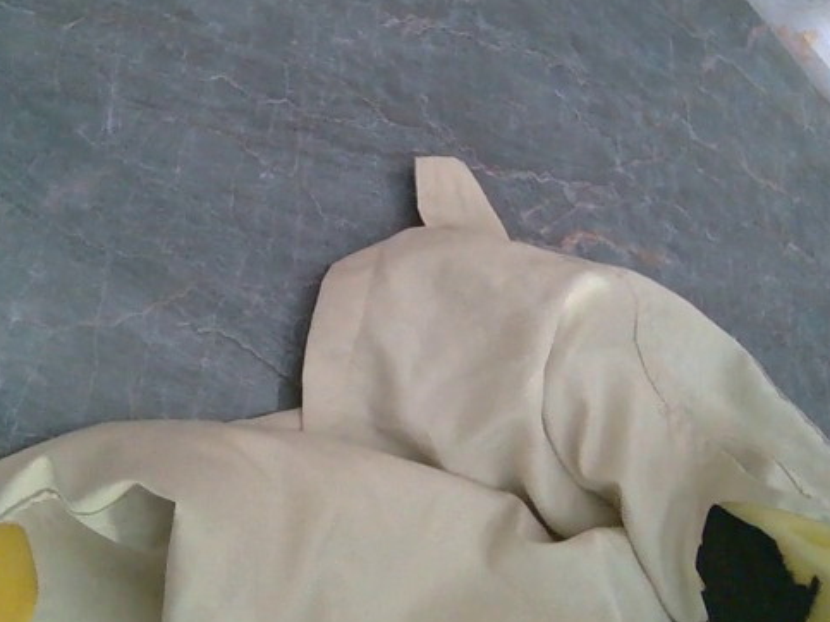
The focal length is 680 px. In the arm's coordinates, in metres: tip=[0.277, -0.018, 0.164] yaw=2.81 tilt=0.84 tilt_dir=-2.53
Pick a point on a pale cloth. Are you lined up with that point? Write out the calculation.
Pale cloth: at (497, 469)
Where the gripper would land if it went straight down: (156, 485)
Gap right in the picture ~ 0.140 m
Gap up in the picture ~ -0.002 m
Picture right, in the arm's axes = (cos(yaw), sin(yaw)) = (cos(2.81), sin(2.81)) = (-0.946, 0.326)
Picture up, in the arm's axes = (-sin(yaw), cos(yaw)) = (-0.326, -0.946)
Move = gap right * picture right + gap up * picture up = 0.140 * (-0.946, 0.326) + (-0.002) * (-0.326, -0.946) = (-0.132, 0.048) m
New position = tip + move = (0.277, -0.018) + (-0.132, 0.048) = (0.145, 0.030) m
Length of the move = sqrt((-0.132)**2 + 0.048**2) = 0.140 m
Lined up (within 0.02 m)? 0.140 >= 0.02, so no
